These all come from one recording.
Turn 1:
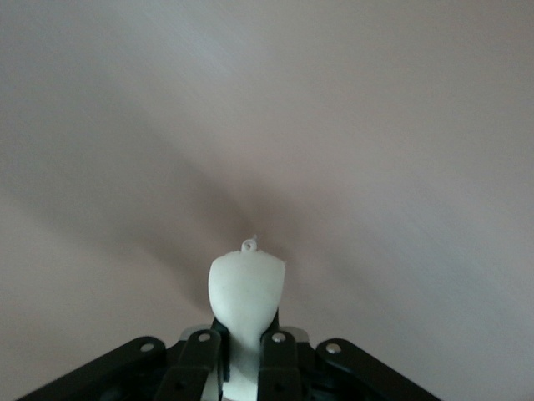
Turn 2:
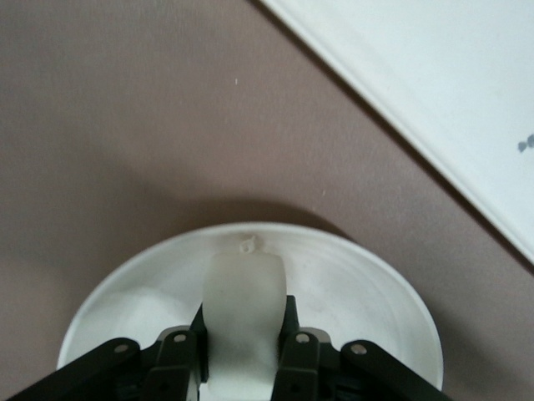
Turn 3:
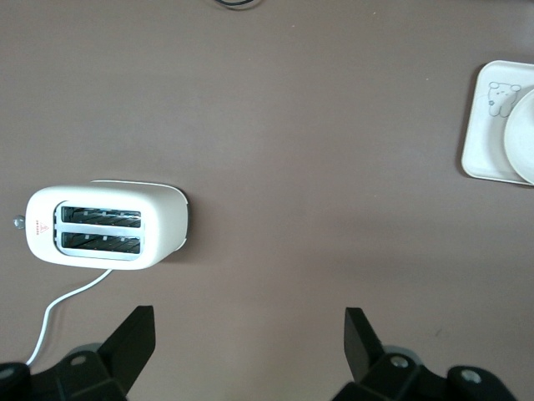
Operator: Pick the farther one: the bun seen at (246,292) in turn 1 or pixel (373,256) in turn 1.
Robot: pixel (373,256) in turn 1
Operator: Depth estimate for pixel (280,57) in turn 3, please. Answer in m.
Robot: 0.626m
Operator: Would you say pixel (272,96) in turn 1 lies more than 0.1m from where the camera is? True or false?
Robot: true
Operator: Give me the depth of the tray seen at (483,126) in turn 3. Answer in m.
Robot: 0.621m
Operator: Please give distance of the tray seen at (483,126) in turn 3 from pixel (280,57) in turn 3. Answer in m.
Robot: 0.415m
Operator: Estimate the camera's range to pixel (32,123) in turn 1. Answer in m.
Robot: 0.167m
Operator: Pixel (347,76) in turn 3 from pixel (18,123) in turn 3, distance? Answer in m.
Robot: 0.668m
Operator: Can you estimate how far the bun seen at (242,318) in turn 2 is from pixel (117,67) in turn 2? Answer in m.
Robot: 0.118m
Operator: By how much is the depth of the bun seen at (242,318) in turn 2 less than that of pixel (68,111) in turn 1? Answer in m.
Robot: 0.045m
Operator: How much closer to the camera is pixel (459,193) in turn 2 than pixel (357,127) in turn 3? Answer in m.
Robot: 0.466m
